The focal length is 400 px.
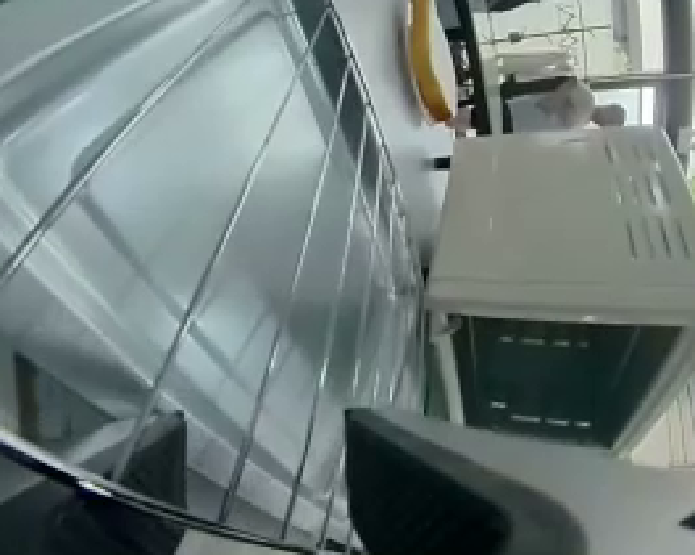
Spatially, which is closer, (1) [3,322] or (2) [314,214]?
(1) [3,322]

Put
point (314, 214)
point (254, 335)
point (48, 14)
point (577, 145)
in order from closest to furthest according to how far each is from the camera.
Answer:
point (48, 14) < point (254, 335) < point (314, 214) < point (577, 145)

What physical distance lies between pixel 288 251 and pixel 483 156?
34.5 cm

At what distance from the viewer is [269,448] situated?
0.629 feet

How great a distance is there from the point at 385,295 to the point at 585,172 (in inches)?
10.27

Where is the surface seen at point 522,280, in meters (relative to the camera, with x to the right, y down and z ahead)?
(0.153, 0.005, 0.345)

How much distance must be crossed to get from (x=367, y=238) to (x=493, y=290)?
135 millimetres

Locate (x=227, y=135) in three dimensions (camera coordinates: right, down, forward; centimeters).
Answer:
(-4.8, -5.8, 15.1)

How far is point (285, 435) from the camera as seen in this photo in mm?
205

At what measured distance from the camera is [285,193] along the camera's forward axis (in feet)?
0.634

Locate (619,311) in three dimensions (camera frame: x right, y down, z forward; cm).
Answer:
(21.8, 3.2, 30.1)

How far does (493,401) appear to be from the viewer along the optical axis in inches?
24.24

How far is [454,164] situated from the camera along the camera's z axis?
0.462 m

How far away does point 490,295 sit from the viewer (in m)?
0.346

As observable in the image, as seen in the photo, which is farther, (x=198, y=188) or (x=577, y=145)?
(x=577, y=145)

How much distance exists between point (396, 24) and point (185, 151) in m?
0.328

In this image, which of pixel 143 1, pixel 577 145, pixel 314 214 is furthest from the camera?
pixel 577 145

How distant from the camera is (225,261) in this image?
0.512ft

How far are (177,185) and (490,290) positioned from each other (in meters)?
0.291

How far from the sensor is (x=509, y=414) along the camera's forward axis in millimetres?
599

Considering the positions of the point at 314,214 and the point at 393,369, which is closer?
the point at 314,214

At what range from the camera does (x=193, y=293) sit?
0.141 meters

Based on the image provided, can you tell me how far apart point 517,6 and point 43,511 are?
4.475 m
